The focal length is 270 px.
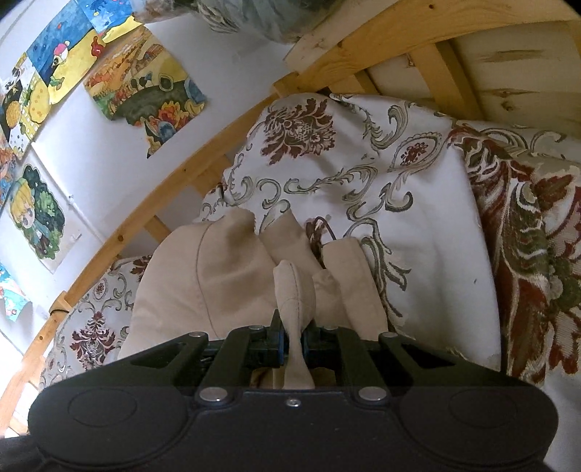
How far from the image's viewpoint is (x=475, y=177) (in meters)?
0.113

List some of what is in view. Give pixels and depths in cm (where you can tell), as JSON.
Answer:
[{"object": "beige garment", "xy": [203, 276]}, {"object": "bedspread", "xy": [418, 218], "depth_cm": 15.0}]

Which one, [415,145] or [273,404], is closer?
[273,404]

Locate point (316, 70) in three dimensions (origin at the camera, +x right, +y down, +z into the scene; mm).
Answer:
(44, -349, 443)

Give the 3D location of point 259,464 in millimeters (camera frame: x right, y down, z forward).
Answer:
(-6, 37, 35)

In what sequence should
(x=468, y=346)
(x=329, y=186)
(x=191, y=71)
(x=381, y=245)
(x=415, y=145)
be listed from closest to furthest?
1. (x=468, y=346)
2. (x=381, y=245)
3. (x=415, y=145)
4. (x=329, y=186)
5. (x=191, y=71)

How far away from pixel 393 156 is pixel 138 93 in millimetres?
734

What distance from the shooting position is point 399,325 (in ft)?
0.466

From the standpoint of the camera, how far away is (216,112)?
2.225 ft

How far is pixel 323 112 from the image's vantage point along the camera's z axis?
0.444 m

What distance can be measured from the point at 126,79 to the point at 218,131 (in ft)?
1.142

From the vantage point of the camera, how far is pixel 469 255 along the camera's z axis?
9.8 centimetres

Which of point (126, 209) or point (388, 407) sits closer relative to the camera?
point (388, 407)

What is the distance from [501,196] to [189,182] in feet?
2.337

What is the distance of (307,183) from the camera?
1.297 feet

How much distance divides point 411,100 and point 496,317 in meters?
0.324

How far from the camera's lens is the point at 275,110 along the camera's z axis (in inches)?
20.37

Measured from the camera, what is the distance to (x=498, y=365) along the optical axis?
7.1 centimetres
